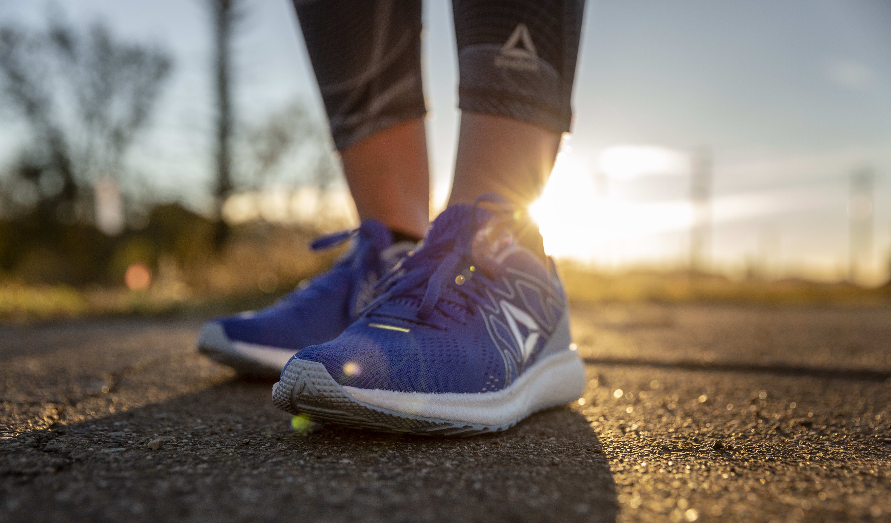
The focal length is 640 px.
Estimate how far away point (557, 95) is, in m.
0.476
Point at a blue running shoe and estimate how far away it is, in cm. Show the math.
Position in the image: (446, 341)
Endpoints: (281, 407), (561, 290)
Size in pixels = √((561 − 281)² + (407 − 290)²) = 303 px
True size ≈ 19.5 cm
Depth = focal length × true size / size in pixels = 640 × 19.5 / 303 = 41.2 cm
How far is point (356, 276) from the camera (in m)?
0.569
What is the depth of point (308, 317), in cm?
54.3
